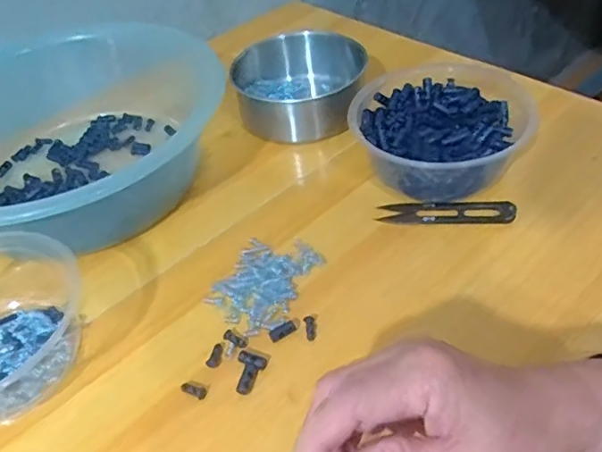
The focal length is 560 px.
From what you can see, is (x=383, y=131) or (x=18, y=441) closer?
(x=18, y=441)

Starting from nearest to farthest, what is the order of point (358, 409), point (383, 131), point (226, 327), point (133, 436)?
point (358, 409)
point (133, 436)
point (226, 327)
point (383, 131)

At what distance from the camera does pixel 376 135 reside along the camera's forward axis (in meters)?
0.442

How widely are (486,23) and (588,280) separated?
0.686 m

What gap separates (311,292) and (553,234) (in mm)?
181

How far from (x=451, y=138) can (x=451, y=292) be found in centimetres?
12.7

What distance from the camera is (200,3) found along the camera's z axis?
2.086 feet

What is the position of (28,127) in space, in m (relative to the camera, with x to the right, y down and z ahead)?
(-0.274, -0.099, 0.558)

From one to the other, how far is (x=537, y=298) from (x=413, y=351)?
0.172m

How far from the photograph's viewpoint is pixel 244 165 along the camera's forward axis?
50.0cm

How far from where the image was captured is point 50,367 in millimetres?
362

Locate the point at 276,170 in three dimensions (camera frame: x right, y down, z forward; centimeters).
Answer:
(-2.2, -4.9, 49.1)

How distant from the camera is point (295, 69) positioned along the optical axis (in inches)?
21.70

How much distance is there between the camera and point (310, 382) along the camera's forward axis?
34.0 centimetres

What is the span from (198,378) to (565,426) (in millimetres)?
213

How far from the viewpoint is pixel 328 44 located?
0.530 m

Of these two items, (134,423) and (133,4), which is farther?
(133,4)

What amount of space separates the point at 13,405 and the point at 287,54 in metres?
0.375

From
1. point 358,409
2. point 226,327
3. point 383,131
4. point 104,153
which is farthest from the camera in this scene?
point 104,153

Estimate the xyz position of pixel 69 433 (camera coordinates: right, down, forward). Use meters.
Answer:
(-0.139, 0.124, 0.332)

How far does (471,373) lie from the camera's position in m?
0.226

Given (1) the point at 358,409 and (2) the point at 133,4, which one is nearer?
(1) the point at 358,409

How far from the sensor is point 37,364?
0.361m
